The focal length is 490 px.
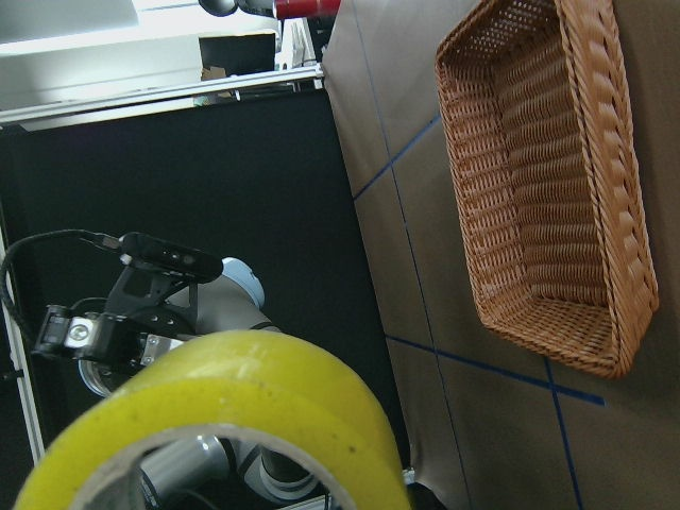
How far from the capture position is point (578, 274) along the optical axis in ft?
1.617

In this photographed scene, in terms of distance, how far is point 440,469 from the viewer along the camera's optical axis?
3.731ft

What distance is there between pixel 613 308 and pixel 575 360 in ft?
0.265

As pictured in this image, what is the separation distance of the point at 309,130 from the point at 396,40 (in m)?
0.606

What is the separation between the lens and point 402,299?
3.780 feet

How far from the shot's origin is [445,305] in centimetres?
89.0

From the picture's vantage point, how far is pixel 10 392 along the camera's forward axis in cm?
119.7

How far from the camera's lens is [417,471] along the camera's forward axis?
1353mm

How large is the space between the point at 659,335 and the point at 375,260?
0.908 metres

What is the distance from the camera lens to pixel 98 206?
1322mm

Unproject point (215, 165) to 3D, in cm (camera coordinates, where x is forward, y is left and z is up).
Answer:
(137.4, 35.3, 24.7)

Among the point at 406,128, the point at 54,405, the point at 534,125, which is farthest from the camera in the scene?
the point at 54,405

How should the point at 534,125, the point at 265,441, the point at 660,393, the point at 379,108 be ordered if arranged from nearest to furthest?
1. the point at 265,441
2. the point at 660,393
3. the point at 534,125
4. the point at 379,108

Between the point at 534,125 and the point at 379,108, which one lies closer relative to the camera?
the point at 534,125

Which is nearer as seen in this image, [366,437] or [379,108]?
[366,437]

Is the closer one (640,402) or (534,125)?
(640,402)

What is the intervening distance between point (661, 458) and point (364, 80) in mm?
870

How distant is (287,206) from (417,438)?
2.364ft

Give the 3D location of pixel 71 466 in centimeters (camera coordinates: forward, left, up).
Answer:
(9.7, 5.3, -4.2)

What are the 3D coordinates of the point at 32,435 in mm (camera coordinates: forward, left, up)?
(1185, 749, -441)

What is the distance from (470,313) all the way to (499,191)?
272mm

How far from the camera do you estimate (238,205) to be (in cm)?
137.9

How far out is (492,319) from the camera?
0.587 m
